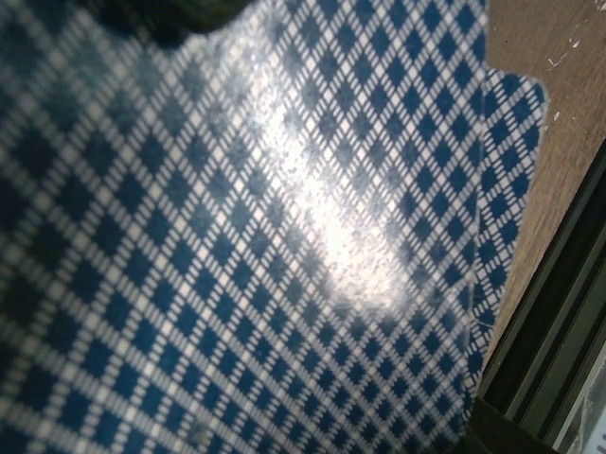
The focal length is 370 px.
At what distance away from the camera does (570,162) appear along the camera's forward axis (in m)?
0.31

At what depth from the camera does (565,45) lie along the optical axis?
12.25 inches

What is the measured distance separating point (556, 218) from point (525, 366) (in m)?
0.13

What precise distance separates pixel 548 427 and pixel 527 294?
0.11 metres

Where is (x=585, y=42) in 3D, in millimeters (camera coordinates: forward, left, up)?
(316, -240, 162)

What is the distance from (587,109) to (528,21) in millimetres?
92

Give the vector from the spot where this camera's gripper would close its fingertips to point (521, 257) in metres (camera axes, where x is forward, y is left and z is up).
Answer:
(0.207, -0.175, 0.012)

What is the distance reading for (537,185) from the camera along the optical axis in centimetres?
30.6

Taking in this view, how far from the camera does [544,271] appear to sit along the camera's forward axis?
0.32 metres

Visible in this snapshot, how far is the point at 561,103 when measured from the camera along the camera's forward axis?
1.020ft

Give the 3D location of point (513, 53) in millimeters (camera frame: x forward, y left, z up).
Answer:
(298, -168, 144)

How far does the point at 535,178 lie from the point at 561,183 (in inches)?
1.10

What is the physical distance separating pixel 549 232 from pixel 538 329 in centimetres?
8.3

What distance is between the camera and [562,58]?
310mm

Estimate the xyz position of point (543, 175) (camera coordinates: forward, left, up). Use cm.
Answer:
(30.7, -19.7, 4.6)

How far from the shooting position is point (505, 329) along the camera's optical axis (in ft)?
1.02

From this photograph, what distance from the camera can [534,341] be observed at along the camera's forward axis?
310 mm

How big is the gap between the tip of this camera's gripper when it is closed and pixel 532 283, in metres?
0.29

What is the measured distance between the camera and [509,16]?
0.974 ft

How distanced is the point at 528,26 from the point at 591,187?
0.490ft
